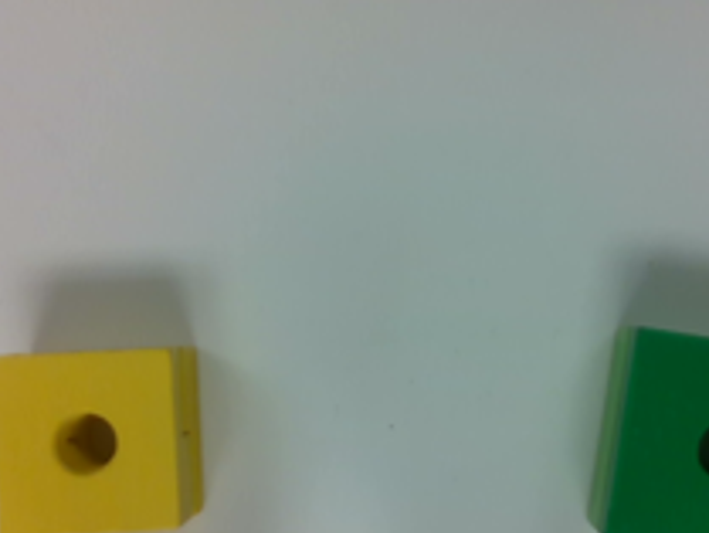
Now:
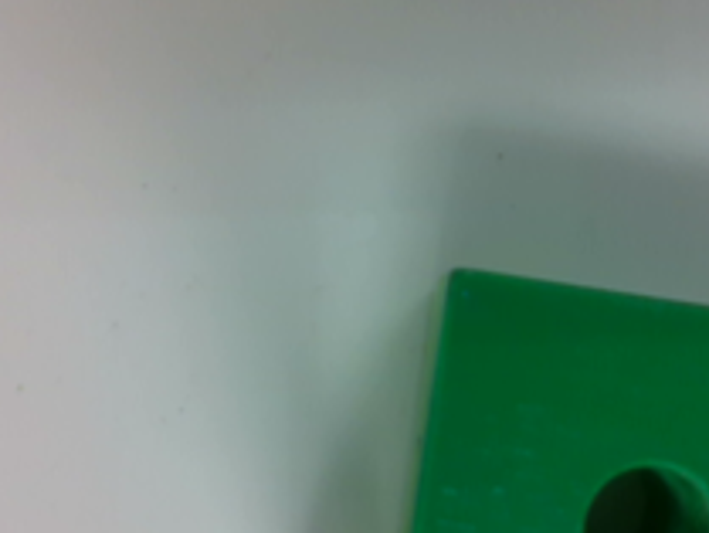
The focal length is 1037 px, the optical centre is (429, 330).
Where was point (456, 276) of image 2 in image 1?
[640, 331]
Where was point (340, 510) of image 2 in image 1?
[568, 443]
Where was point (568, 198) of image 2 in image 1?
[685, 284]
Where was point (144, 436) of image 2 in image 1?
[470, 404]
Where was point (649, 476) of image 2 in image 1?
out of view
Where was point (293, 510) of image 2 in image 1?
[544, 442]
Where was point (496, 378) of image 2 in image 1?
[658, 379]
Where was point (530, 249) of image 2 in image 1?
[665, 310]
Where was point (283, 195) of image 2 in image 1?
[539, 283]
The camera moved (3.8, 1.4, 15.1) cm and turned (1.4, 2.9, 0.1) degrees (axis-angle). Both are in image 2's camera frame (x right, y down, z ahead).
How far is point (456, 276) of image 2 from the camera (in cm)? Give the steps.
In image 1: (640, 331)
Lens distortion: small
Without the rotation = (640, 331) rotated by (-1.4, -2.9, -0.1) degrees = (586, 356)
Parallax in x = 586 - 456 = 130 px
Pixels from centre = 586 - 429 = 157 px
Depth = (focal length · move right - pixels from centre · move ahead) / parallax = (1037 · 3.8 - 157 · 15.1) / 130 = (3940.6 - 2370.7) / 130 = 1569.9 / 130 = 12.1 cm
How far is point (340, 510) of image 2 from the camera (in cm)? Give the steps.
In image 1: (568, 443)
Lens distortion: small
Without the rotation = (568, 443) rotated by (-1.4, -2.9, -0.1) degrees = (515, 468)
Parallax in x = 515 - 340 = 175 px
Pixels from centre = 515 - 429 = 86 px
Depth = (focal length · move right - pixels from centre · move ahead) / parallax = (1037 · 3.8 - 86 · 15.1) / 175 = (3940.6 - 1298.6) / 175 = 2642 / 175 = 15.1 cm
